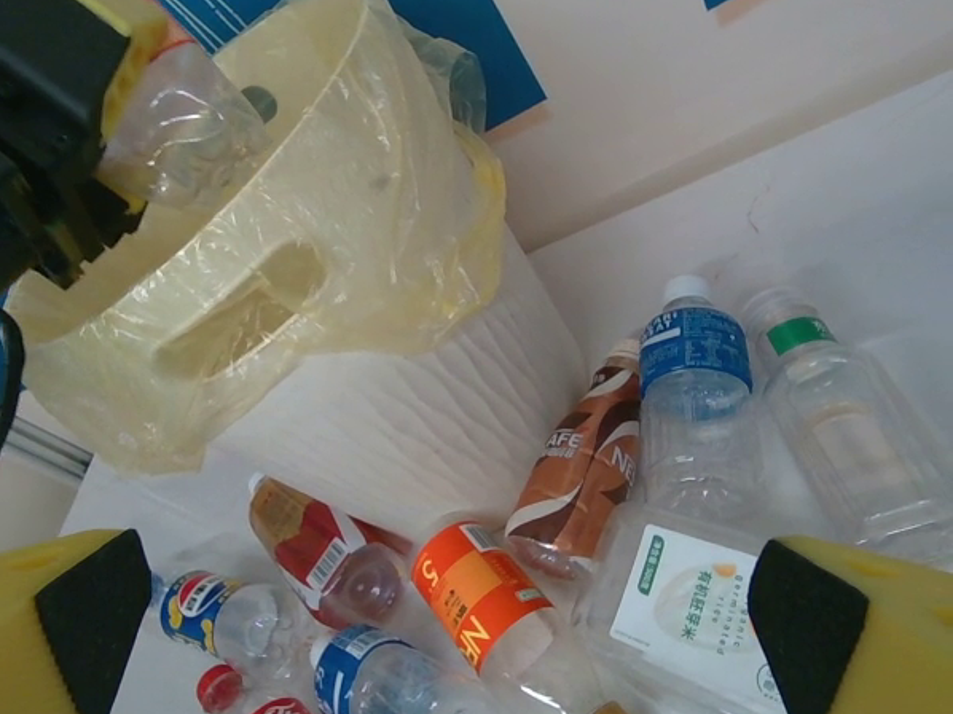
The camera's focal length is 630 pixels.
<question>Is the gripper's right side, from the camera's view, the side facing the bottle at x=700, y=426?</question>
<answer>yes</answer>
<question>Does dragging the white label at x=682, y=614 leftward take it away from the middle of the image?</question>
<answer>no</answer>
